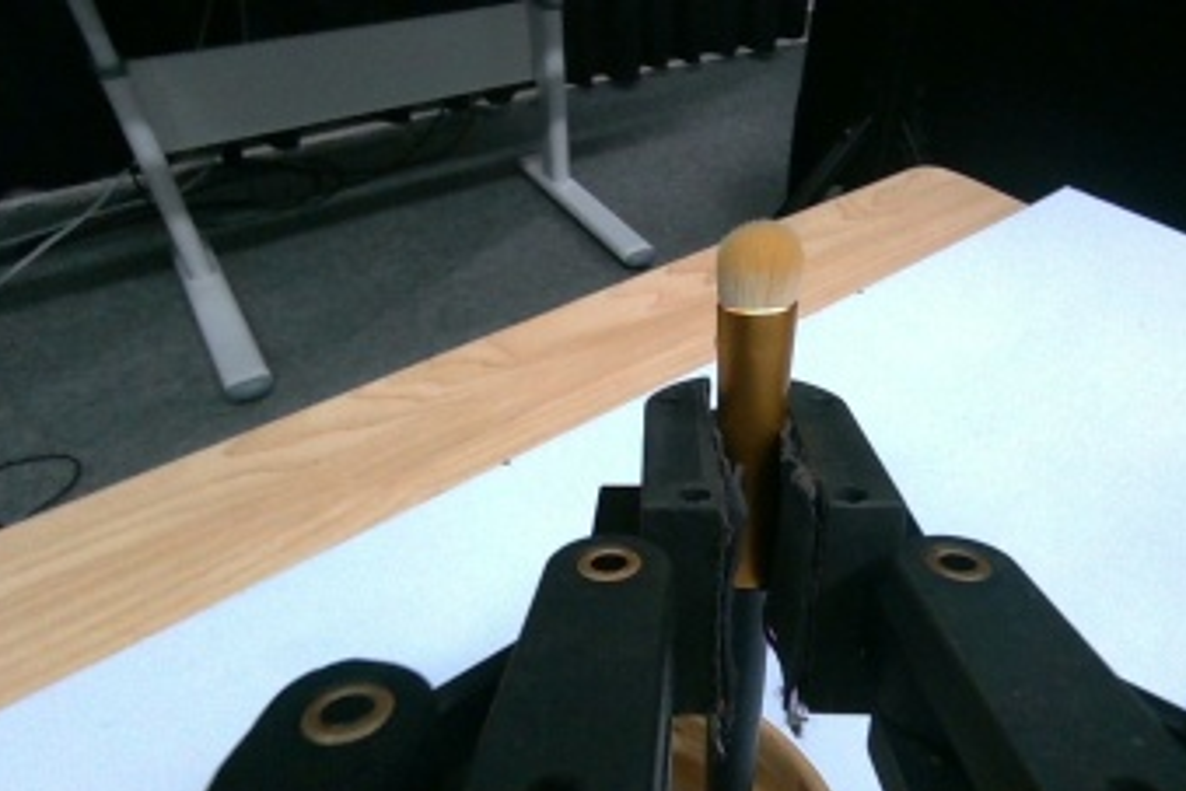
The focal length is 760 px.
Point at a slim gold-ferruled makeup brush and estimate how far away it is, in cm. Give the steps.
Pixel: (757, 267)
Edge pixels: (760, 222), (760, 586)
Apparent size = 586 - 222 = 364 px
Real size: about 4.6 cm
Depth = focal length * real size / apparent size = 760 * 4.6 / 364 = 9.6 cm
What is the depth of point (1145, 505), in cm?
28.4
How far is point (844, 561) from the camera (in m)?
0.08
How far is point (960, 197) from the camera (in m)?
0.50
